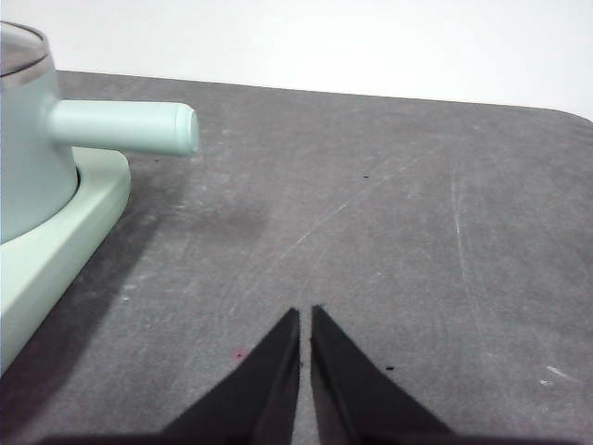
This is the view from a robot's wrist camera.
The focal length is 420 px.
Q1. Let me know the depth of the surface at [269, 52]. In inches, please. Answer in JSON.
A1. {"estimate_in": 25.8}

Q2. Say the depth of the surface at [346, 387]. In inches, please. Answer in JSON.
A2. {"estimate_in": 3.1}

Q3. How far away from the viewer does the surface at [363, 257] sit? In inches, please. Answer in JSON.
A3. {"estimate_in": 13.3}

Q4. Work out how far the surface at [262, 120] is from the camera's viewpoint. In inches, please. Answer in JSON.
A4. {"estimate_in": 22.1}

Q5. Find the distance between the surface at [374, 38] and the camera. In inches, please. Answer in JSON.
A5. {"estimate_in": 25.2}

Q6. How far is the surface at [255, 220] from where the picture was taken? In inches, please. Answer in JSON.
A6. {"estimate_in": 14.5}

